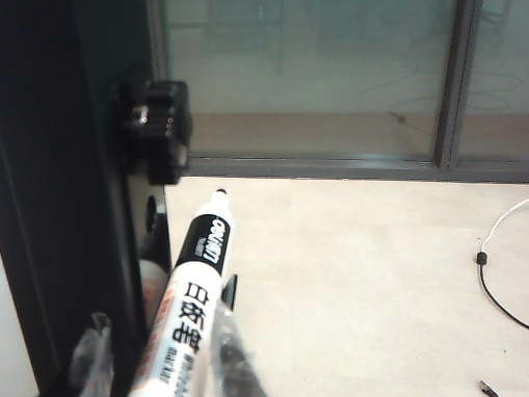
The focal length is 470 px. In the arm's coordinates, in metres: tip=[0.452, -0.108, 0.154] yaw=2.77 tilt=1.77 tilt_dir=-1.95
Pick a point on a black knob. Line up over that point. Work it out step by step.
Black knob: pixel (154, 129)
Where the gripper would land: (163, 362)
Offset right in the image ~ 0.000 m
Offset up in the image ~ 0.011 m
Image right, in the arm's axes = (cos(yaw), sin(yaw)) = (cos(2.77), sin(2.77)) = (-0.932, 0.363)
Image up, in the arm's axes = (-sin(yaw), cos(yaw)) = (-0.363, -0.932)
Move = offset right * image right + offset up * image up = 0.000 * (-0.932, 0.363) + 0.011 * (-0.363, -0.932) = (-0.004, -0.010) m
Target = tip + move = (0.452, -0.108) + (-0.004, -0.010) = (0.448, -0.118) m
Length of the move = sqrt((-0.004)**2 + (-0.010)**2) = 0.011 m
Lined up before moving (within 0.02 m)? 0.011 < 0.02, so yes
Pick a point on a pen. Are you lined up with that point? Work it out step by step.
Pen: pixel (197, 285)
Where the gripper would land: (163, 362)
Offset right in the image ~ 0.006 m
Offset up in the image ~ 0.026 m
Image right, in the arm's axes = (cos(yaw), sin(yaw)) = (cos(2.77), sin(2.77)) = (-0.932, 0.363)
Image up, in the arm's axes = (-sin(yaw), cos(yaw)) = (-0.363, -0.932)
Move = offset right * image right + offset up * image up = 0.006 * (-0.932, 0.363) + 0.026 * (-0.363, -0.932) = (-0.015, -0.022) m
Target = tip + move = (0.452, -0.108) + (-0.015, -0.022) = (0.437, -0.130) m
Length of the move = sqrt((-0.015)**2 + (-0.022)**2) = 0.027 m
Lined up (within 0.02 m)? 0.027 >= 0.02, so no
